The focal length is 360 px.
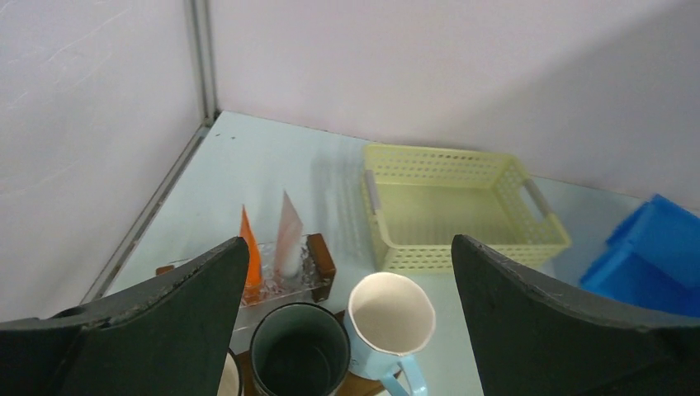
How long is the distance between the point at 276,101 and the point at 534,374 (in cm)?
70.1

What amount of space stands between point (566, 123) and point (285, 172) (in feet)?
1.809

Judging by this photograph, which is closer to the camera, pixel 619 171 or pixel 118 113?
pixel 118 113

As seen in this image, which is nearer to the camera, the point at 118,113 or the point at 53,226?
the point at 53,226

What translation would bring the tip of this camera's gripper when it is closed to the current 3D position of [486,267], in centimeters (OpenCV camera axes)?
(4.3, 0.3, -3.9)

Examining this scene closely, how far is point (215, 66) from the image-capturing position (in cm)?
67.2

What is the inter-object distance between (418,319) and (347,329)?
70mm

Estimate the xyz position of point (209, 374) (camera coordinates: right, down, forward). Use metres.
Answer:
(-0.044, 0.054, 0.109)

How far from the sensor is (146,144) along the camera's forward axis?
21.49 inches

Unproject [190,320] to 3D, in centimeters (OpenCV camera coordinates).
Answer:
(-4.4, 3.3, 9.6)

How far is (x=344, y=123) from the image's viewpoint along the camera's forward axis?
733mm

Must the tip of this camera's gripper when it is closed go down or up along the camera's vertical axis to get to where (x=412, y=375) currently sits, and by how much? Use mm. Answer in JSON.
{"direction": "down", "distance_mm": 134}

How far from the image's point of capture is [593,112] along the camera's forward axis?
670 millimetres

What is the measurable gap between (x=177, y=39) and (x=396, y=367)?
1.925 feet

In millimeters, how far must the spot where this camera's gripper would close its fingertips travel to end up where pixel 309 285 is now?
282

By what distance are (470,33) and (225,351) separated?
0.622 m

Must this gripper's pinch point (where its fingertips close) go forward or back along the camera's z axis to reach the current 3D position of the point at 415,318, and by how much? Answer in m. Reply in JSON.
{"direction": "forward", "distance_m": 0.194}

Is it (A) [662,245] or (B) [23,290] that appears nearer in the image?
(B) [23,290]

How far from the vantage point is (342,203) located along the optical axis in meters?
0.604

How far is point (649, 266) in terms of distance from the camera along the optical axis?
2.073ft

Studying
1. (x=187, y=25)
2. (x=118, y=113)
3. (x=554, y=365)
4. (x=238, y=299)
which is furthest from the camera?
(x=187, y=25)

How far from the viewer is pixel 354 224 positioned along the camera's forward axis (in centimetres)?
57.6

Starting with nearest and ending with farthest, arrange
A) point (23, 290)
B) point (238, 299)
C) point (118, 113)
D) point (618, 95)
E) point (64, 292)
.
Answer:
point (238, 299) → point (23, 290) → point (64, 292) → point (118, 113) → point (618, 95)

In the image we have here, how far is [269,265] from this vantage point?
41.7cm

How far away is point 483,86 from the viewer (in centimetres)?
65.4

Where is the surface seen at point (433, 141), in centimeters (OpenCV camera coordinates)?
(17.1, -12.0, 74.7)

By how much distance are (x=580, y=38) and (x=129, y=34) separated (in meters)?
0.680
